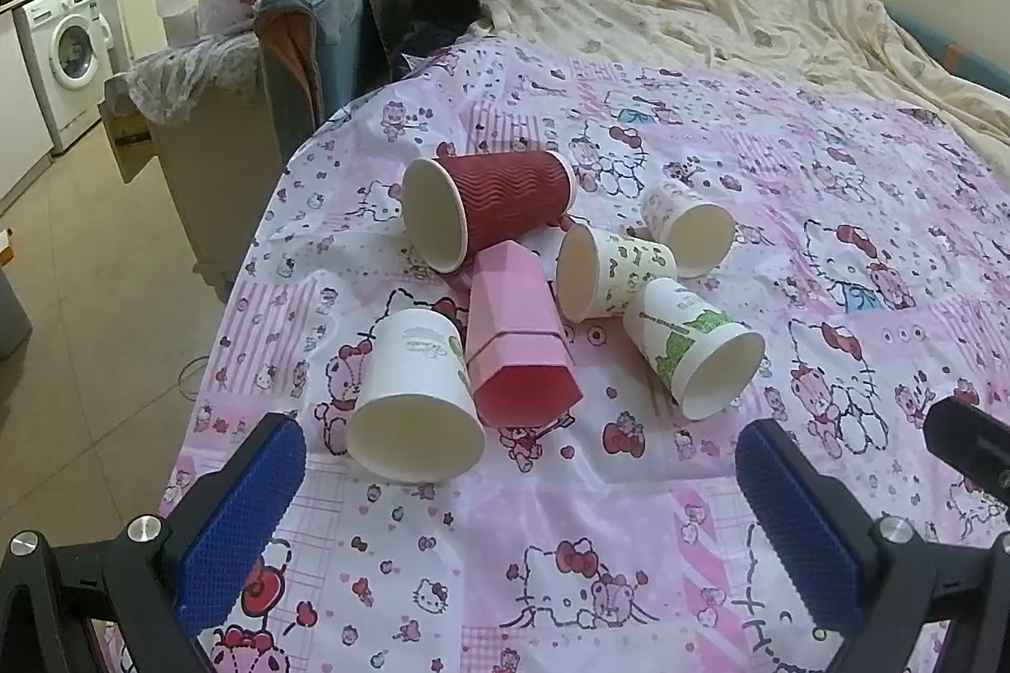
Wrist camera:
The Euclidean distance from the pink Hello Kitty bedspread seen at (x=586, y=614) to the pink cup seen at (x=522, y=372) measures 13.8 centimetres.
The white paper cup seen at (x=705, y=357) is roughly 5.7 centimetres across.
Checking the pink cup seen at (x=522, y=372) against the pink Hello Kitty bedspread seen at (x=586, y=614), the farther from the camera turns out to be the pink cup.
The photo places the white paper cup seen at (x=705, y=357) at a depth of 27.7 centimetres.
